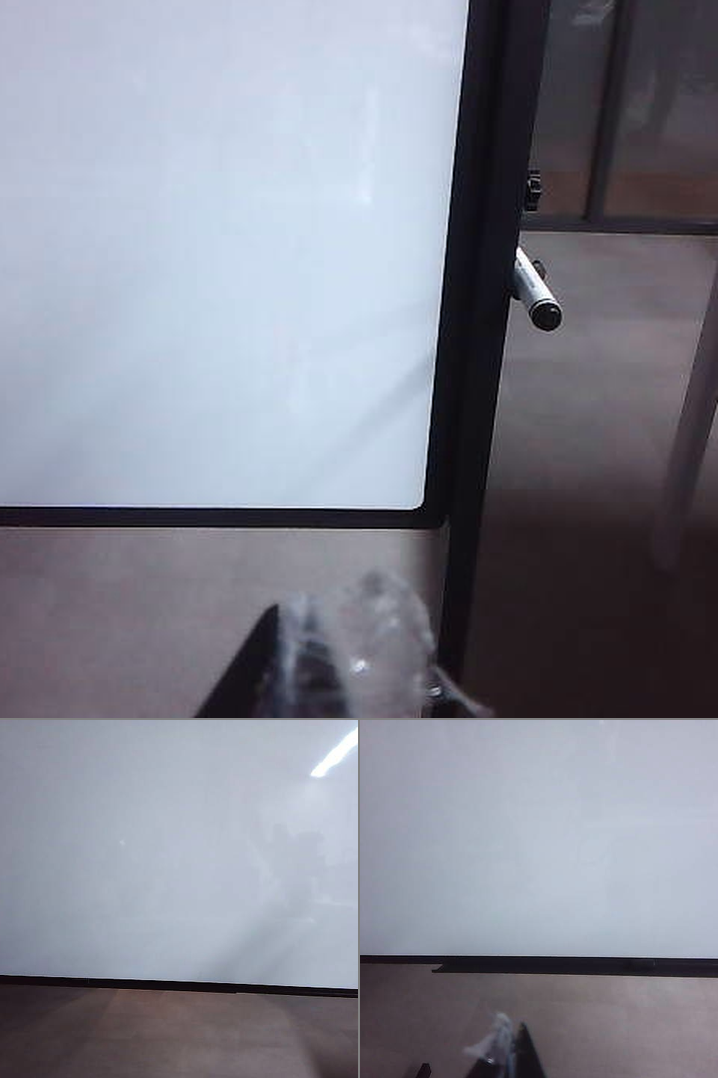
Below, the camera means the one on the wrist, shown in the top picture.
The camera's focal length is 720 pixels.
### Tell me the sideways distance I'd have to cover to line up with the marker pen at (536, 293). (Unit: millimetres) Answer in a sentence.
In the left-right direction, the marker pen at (536, 293) is displaced from the claw by 102 millimetres right.

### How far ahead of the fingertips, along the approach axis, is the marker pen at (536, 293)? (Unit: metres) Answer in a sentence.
Along where the gripper points, the separation between its tips and the marker pen at (536, 293) is 0.295 metres.

